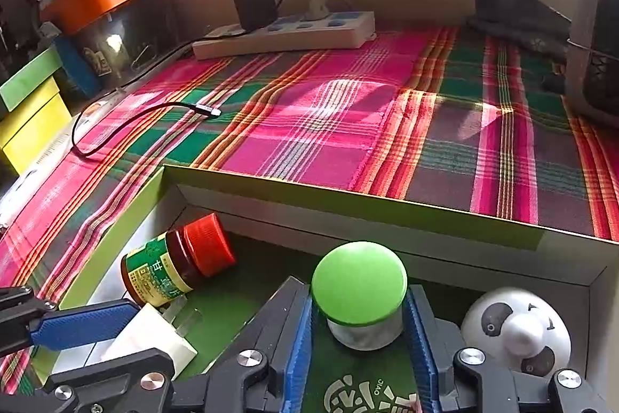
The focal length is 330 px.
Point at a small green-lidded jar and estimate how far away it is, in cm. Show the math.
Location: (359, 287)
Endpoints: (310, 290), (402, 300)
Span in pixels = √((402 − 310)² + (300 − 290)²) = 93 px
Real span ≈ 3.2 cm
Distance = focal length × real span ÷ span in pixels = 330 × 3.2 ÷ 93 = 11.4 cm
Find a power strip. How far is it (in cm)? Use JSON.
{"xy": [284, 36], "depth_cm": 34.7}
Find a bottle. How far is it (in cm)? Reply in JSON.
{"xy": [177, 260], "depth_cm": 13.3}
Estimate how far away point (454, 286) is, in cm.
13.8
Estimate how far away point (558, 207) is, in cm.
16.4
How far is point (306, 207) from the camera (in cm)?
15.1
